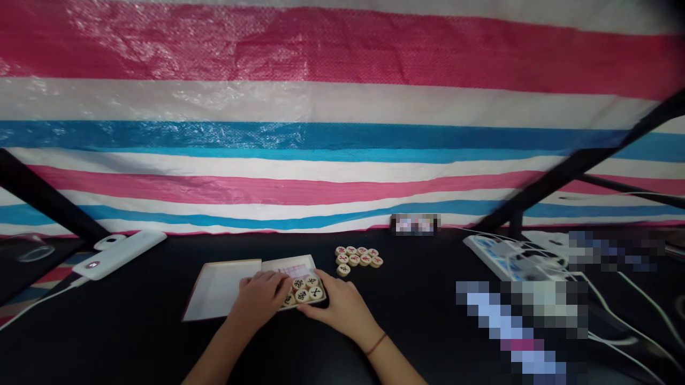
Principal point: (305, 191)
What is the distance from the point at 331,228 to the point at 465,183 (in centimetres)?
36.8

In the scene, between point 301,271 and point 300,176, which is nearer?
point 300,176

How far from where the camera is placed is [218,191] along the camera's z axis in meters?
0.333

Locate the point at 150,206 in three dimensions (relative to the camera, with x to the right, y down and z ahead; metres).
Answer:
(-0.320, 0.042, 0.348)

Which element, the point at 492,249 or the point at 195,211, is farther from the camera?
the point at 492,249

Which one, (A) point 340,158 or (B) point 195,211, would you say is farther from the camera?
(B) point 195,211

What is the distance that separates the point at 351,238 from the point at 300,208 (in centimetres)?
29.9

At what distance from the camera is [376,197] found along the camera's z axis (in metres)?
0.371

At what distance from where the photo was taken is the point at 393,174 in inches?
12.58

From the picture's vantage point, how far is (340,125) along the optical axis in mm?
238

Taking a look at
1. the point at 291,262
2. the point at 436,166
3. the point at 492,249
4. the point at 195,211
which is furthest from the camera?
the point at 492,249

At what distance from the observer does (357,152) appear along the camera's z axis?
10.78 inches

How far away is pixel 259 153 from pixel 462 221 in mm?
699

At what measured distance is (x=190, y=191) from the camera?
1.062 feet

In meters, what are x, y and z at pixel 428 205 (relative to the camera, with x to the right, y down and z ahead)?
(0.356, 0.054, 0.490)

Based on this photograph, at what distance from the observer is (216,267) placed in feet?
1.237

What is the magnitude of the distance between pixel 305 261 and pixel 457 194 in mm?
463

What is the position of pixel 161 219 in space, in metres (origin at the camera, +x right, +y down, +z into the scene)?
(-0.339, 0.085, 0.397)

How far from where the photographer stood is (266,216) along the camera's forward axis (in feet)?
1.224

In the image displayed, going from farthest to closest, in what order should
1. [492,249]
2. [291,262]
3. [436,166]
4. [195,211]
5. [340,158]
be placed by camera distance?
1. [492,249]
2. [291,262]
3. [195,211]
4. [436,166]
5. [340,158]

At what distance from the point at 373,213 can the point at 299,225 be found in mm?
207

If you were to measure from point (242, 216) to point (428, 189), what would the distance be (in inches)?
17.27

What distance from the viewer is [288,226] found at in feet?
1.414
